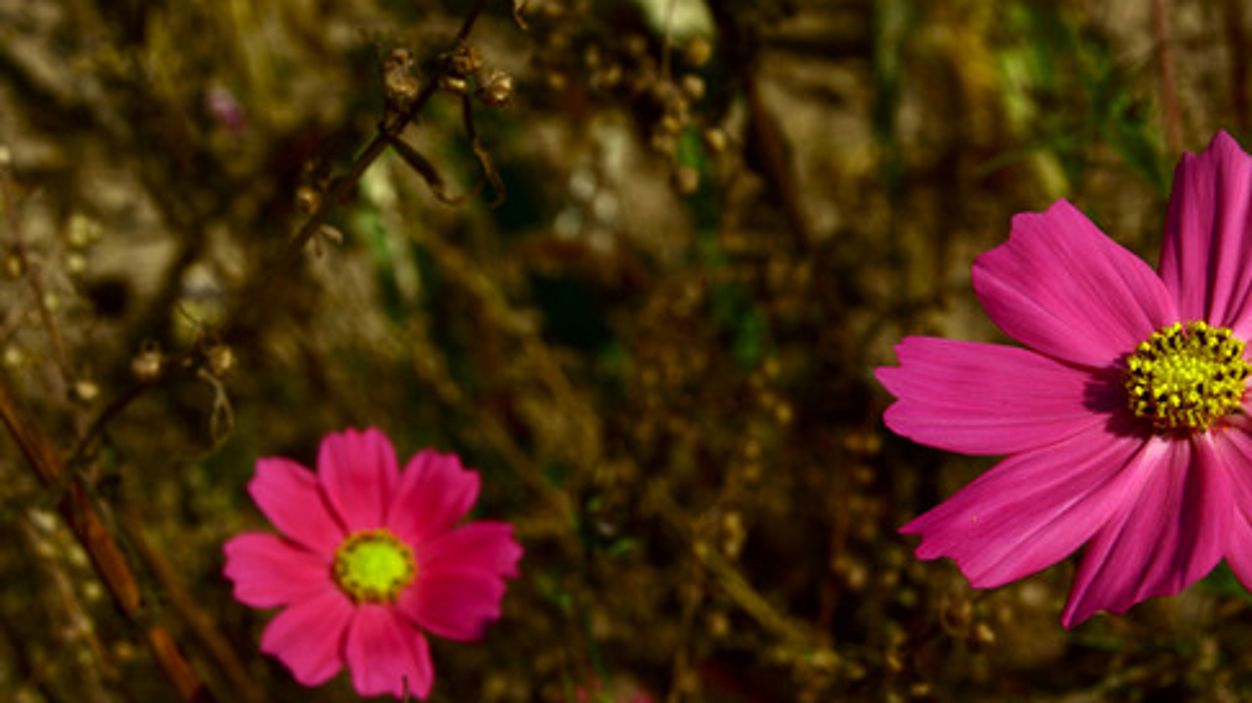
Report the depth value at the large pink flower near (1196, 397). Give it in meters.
0.234

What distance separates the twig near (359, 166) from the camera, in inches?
7.9

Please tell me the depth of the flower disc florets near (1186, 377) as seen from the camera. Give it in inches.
9.3

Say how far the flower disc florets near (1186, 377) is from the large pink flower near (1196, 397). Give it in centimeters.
0.3

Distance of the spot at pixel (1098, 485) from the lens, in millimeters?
233

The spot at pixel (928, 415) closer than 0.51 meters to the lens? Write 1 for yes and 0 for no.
1

